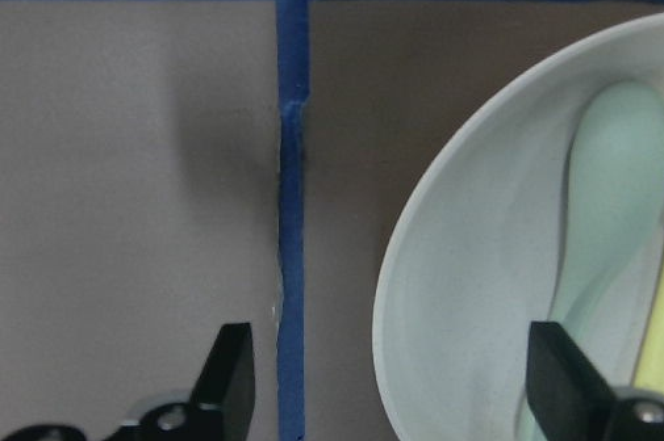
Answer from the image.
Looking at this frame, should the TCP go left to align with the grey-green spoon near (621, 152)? Nope
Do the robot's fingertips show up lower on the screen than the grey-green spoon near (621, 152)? Yep
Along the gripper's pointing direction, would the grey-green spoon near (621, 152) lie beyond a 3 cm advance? Yep
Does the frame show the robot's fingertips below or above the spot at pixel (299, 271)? Below
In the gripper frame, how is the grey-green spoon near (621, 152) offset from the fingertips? 7.5 cm right / 4.5 cm up / 4.9 cm forward
